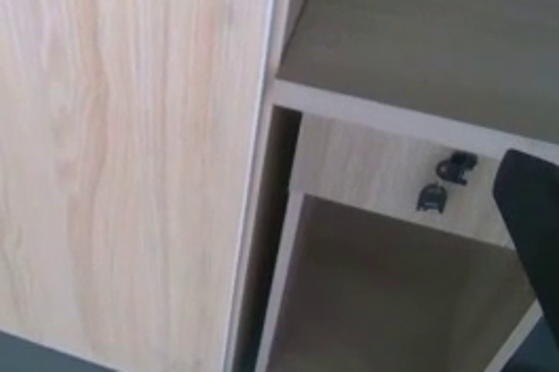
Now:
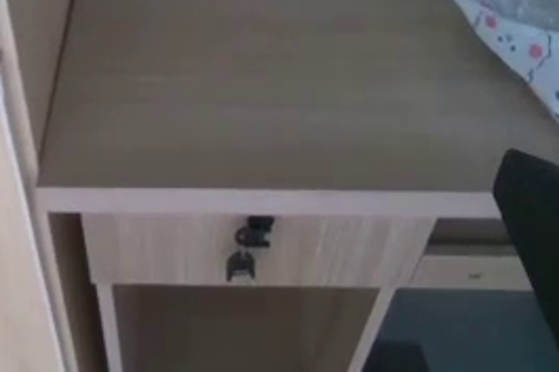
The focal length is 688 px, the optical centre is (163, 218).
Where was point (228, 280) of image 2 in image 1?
[416, 213]
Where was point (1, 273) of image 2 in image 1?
[215, 156]
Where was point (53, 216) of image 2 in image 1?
[277, 111]
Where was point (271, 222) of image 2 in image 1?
[473, 162]
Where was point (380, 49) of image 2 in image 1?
out of view
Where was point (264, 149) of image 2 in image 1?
[485, 95]
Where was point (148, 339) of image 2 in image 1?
[301, 289]
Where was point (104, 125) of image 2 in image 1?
[341, 46]
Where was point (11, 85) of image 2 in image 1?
out of view
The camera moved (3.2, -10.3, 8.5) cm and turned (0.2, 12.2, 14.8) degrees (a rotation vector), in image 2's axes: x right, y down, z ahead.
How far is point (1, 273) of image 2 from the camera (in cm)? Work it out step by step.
Match in image 1: (215, 156)
Lens distortion: small
Without the rotation = (215, 156) rotated by (-0.2, -12.2, -14.8) degrees = (52, 166)
Disparity in y = 166 − 273 = -107 px
Pixels from centre = 166 − 218 = -52 px
Depth = (focal length × move down − pixels from centre × move ahead) / disparity = (688 × (-10.3) − (-52) × 8.5) / (-107) = (-7086.4 − (-442)) / (-107) = -6644.4 / (-107) = 62.1 cm
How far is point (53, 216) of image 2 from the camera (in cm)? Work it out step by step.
Match in image 1: (277, 111)
Lens distortion: small
Without the rotation = (277, 111) rotated by (-0.2, -12.2, -14.8) degrees = (101, 108)
Disparity in y = 108 − 216 = -108 px
Pixels from centre = 108 − 218 = -110 px
Depth = (focal length × move down − pixels from centre × move ahead) / disparity = (688 × (-10.3) − (-110) × 8.5) / (-108) = (-7086.4 − (-935)) / (-108) = -6151.4 / (-108) = 57.0 cm
